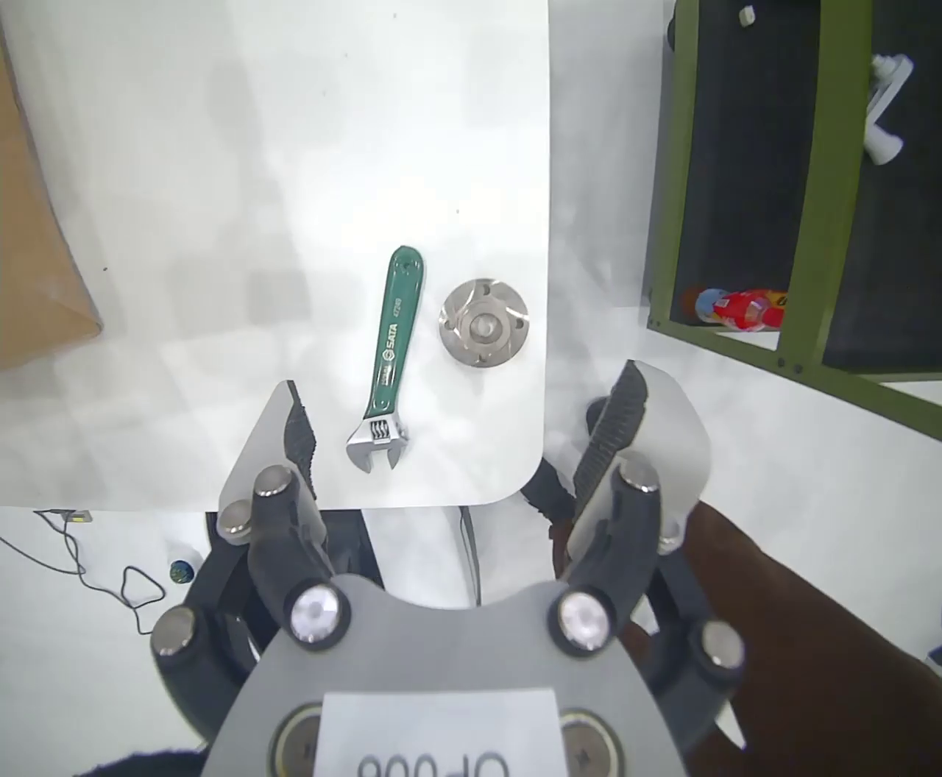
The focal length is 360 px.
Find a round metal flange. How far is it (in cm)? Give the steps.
Position in the image: (482, 319)
Opposite edges: (439, 322), (528, 322)
Apparent size = 528 - 439 = 89 px
Physical size ≈ 5.6 cm
Depth = focal length * physical size / apparent size = 360 * 5.6 / 89 = 22.7 cm
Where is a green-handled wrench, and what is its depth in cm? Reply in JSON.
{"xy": [380, 430], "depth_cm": 24.7}
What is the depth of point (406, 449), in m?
0.259
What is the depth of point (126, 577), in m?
1.072
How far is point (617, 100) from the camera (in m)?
0.691
